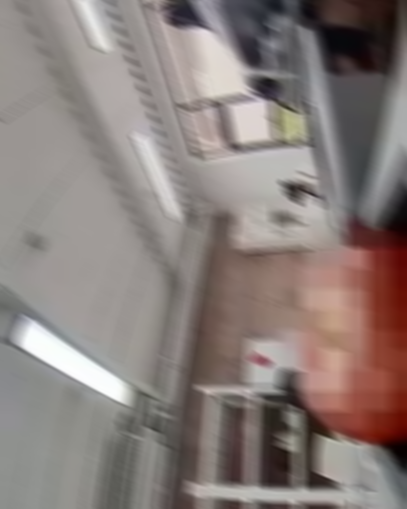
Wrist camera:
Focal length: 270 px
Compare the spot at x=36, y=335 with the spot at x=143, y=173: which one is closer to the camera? It's the spot at x=36, y=335.
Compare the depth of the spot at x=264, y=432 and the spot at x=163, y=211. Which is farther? The spot at x=163, y=211 lies farther out.
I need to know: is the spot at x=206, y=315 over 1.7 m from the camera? Yes.
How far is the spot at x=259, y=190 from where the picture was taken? 5.16 m.
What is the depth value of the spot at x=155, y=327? 3.46 m.
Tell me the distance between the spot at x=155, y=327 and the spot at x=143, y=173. Straight line: 2.08 m.
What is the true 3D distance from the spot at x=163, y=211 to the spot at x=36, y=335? Best guess: 3.07 m.
